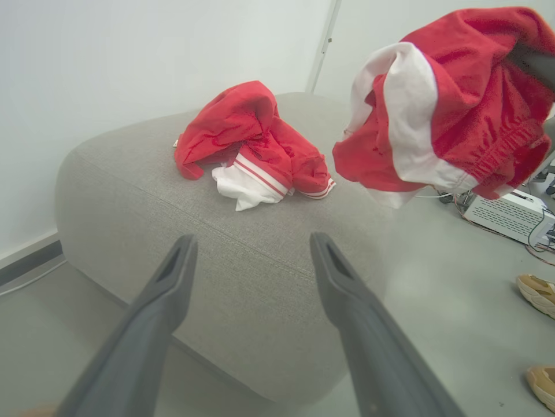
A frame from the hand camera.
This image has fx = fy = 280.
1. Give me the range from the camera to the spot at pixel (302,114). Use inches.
Depth: 29.6 in.
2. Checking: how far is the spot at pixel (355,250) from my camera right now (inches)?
Roughly 14.6 in.
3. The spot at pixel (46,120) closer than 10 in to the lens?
no
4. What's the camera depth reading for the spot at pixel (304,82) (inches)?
Approximately 62.1 in.
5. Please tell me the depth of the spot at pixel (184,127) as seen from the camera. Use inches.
I'd estimate 20.7 in.
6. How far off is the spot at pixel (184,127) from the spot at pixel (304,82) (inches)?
About 48.6 in, straight-line.
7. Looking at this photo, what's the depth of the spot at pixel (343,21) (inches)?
Roughly 54.5 in.
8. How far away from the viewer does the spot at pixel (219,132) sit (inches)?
Maybe 14.3 in.
